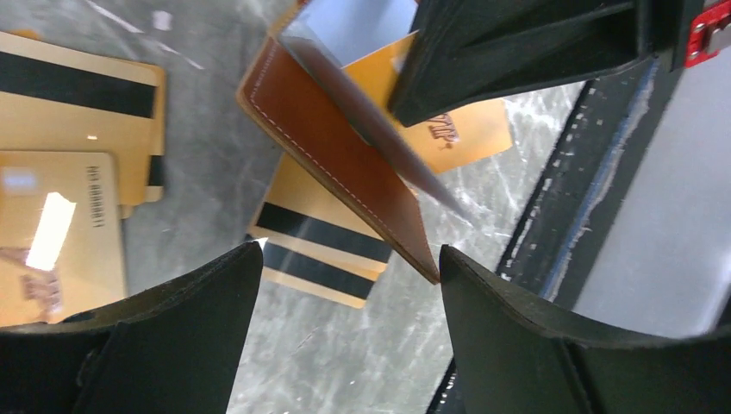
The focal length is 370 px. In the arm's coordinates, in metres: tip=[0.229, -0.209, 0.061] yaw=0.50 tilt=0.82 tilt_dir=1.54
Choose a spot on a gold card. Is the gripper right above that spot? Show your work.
Gold card: pixel (62, 263)
Where the gripper would land: (305, 224)
Error right in the picture: about -0.102 m
Error up in the picture: about -0.003 m
Picture right, in the arm's axes = (cos(yaw), sin(yaw)) = (cos(0.50), sin(0.50)) = (0.878, 0.479)
Picture up, in the arm's axes = (-sin(yaw), cos(yaw)) = (-0.479, 0.878)
Move = error right * picture right + error up * picture up = -0.102 * (0.878, 0.479) + (-0.003) * (-0.479, 0.878) = (-0.088, -0.051) m
Goal = tip + move = (0.229, -0.209) + (-0.088, -0.051) = (0.141, -0.260) m
Distance to move = sqrt((-0.088)^2 + (-0.051)^2) = 0.102 m
Lined up (within 0.02 m)? 0.102 >= 0.02, so no
